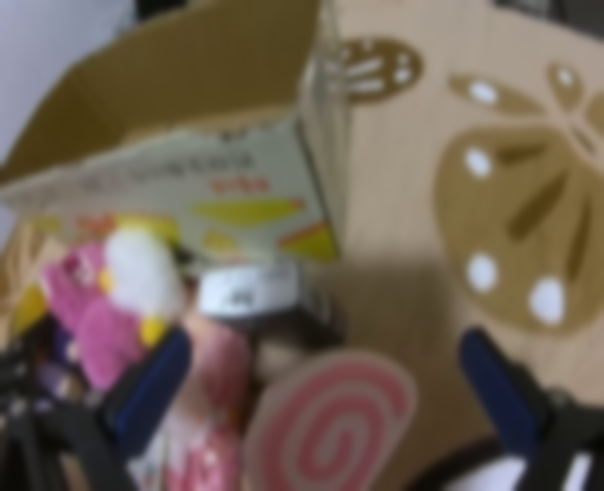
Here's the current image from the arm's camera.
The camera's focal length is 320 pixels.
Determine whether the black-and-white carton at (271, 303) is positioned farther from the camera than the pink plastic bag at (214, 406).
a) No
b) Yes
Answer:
a
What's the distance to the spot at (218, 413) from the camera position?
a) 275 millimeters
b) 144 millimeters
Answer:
b
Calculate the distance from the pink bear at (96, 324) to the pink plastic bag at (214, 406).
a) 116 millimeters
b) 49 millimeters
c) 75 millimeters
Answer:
c
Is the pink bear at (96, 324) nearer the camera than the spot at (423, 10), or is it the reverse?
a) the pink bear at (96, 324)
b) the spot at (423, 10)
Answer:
a
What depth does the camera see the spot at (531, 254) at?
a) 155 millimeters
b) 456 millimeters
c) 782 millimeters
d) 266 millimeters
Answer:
a
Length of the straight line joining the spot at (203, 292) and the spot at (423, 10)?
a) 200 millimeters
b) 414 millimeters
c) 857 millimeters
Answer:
b
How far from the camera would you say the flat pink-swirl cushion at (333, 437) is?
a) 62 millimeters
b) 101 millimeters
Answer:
b
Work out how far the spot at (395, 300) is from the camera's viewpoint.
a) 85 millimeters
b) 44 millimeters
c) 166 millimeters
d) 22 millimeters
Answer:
c
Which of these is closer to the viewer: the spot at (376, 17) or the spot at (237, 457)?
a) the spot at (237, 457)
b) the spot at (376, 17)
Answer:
a
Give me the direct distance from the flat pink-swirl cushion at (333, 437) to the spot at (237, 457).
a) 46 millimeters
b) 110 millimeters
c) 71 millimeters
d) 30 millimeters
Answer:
c
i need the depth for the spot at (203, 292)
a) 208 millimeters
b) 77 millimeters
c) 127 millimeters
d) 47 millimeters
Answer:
c
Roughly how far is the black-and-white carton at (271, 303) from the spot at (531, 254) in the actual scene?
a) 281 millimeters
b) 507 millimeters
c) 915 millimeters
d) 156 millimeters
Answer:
d
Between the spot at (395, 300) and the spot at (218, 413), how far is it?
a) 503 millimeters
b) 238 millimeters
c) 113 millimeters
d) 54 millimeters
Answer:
c
